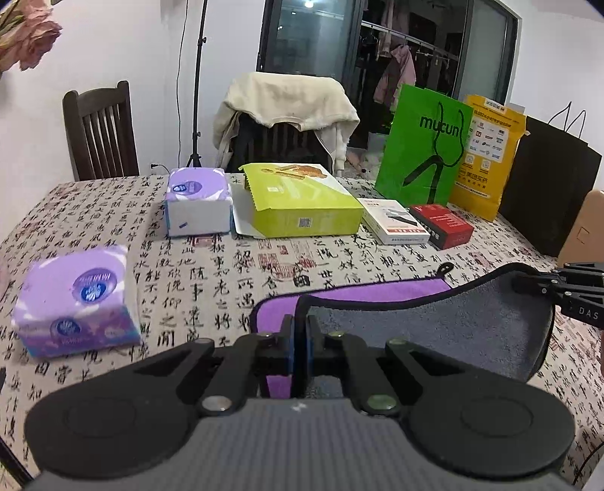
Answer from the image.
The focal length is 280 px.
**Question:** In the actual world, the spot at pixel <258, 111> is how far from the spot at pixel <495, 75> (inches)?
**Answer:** 96.1

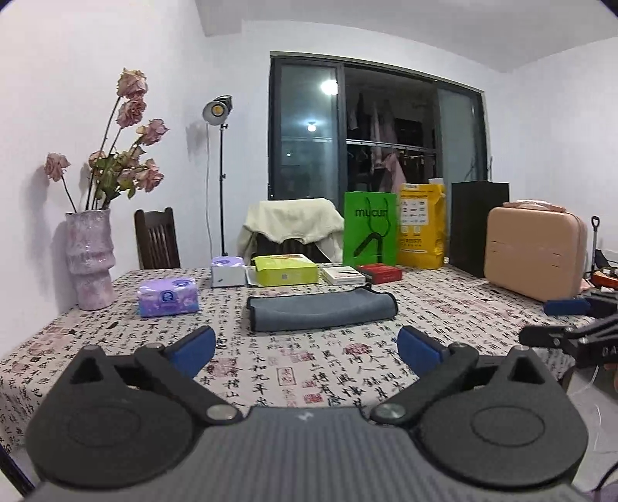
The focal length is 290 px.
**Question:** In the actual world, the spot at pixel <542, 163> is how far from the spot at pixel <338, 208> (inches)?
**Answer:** 114.3

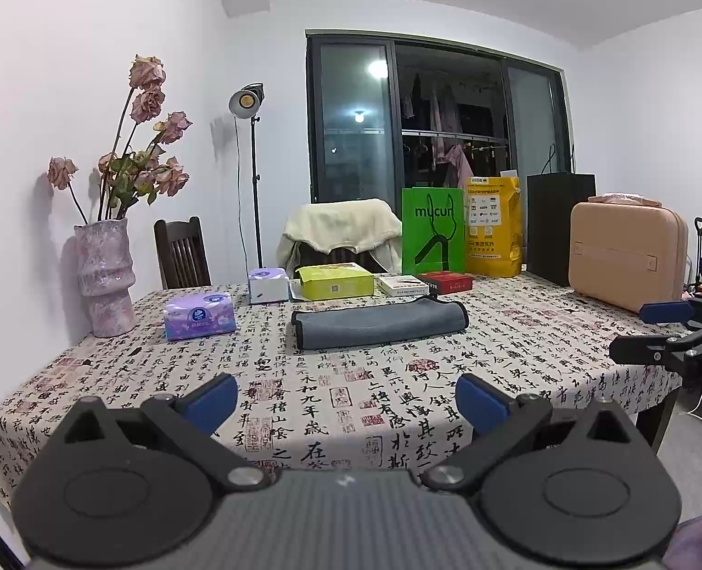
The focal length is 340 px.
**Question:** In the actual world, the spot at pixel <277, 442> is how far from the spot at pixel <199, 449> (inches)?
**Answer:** 10.9

